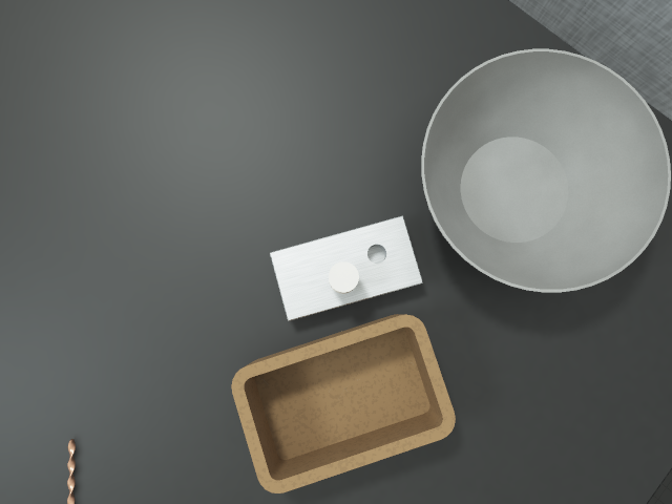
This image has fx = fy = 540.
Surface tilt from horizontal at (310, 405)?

0 degrees

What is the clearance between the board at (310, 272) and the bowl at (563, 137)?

2.1cm

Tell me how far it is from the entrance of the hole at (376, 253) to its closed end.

1.0cm

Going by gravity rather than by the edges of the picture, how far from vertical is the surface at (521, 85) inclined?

32 degrees

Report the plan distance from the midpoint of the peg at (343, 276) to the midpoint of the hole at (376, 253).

2.4cm

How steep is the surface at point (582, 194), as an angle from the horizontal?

48 degrees

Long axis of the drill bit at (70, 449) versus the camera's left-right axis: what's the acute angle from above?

88 degrees

